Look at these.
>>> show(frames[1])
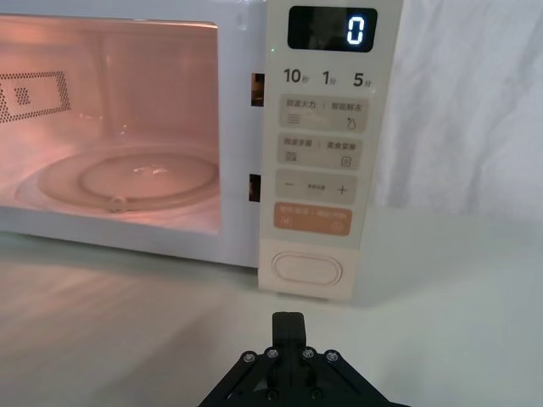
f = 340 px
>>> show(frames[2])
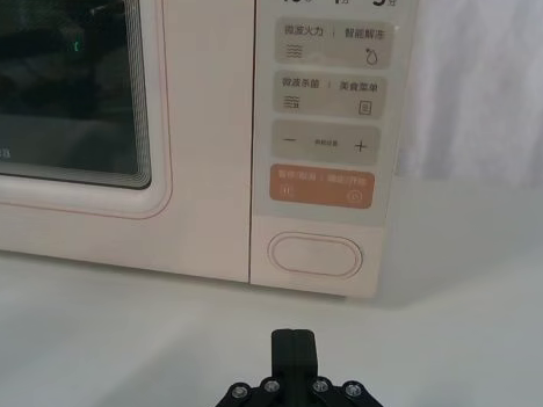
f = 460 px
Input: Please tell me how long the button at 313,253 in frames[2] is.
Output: Looks like 0.058 m.
